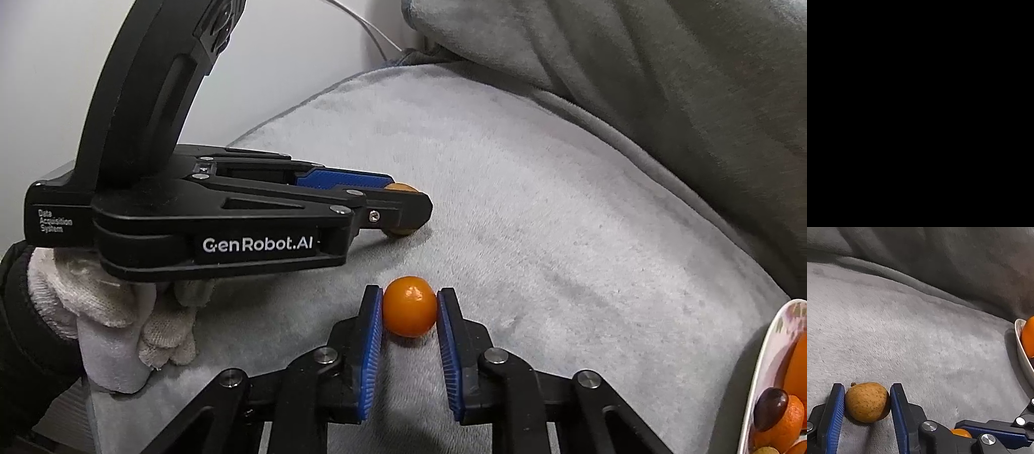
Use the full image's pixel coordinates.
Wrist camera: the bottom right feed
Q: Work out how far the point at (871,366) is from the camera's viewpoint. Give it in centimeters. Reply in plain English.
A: The distance from the camera to the point at (871,366) is 15.0 cm.
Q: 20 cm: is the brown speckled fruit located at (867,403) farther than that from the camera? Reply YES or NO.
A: NO
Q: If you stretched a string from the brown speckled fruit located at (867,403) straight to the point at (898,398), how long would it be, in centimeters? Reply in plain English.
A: The distance of the brown speckled fruit located at (867,403) from the point at (898,398) is about 1.9 cm.
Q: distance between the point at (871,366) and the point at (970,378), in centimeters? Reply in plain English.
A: The point at (871,366) and the point at (970,378) sit about 10.8 cm from each other.
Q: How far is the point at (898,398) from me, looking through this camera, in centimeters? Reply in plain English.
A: Along the camera's viewing axis, the point at (898,398) is 10.5 cm out.
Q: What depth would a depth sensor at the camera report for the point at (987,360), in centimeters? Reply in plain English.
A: Judging by eye, the point at (987,360) is 24.2 cm from the camera.
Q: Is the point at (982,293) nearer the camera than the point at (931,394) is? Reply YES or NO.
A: NO
